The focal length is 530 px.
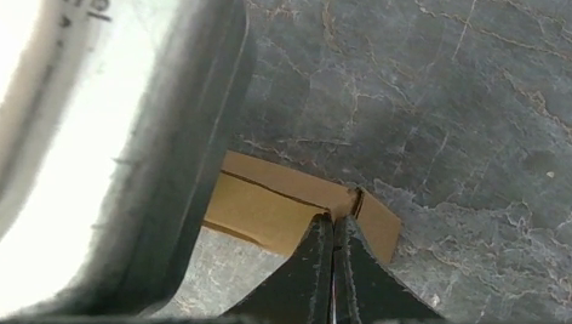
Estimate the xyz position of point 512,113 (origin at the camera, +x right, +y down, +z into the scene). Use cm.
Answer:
(10.1, -2.2, 22.3)

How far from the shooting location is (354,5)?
0.255 meters

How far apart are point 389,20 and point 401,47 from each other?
15mm

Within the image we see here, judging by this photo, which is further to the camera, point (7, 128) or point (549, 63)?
point (549, 63)

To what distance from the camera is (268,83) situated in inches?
10.42

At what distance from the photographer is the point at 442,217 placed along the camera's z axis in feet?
0.747

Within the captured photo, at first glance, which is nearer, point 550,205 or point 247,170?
point 247,170

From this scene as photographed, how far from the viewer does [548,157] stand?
0.709ft

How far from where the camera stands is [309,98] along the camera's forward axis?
0.256 m

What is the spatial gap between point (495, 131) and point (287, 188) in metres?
0.120

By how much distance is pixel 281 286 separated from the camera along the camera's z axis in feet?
0.304

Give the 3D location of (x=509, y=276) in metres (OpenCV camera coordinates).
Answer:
(0.096, 0.049, 0.215)

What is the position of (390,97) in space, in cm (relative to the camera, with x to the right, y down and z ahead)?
(5.0, -3.0, 24.3)

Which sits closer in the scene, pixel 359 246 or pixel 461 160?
pixel 359 246

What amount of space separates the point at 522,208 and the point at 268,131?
0.407 ft

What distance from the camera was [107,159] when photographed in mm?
45

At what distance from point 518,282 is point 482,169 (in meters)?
0.051

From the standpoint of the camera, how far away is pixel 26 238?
0.044 meters

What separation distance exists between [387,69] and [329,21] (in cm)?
3.9

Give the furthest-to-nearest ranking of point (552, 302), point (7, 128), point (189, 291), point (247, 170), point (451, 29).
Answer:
point (189, 291), point (451, 29), point (552, 302), point (247, 170), point (7, 128)

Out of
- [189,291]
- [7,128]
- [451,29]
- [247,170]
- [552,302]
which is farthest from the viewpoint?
[189,291]

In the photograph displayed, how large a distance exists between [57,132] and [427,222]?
0.204 meters

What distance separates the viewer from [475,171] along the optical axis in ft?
0.740
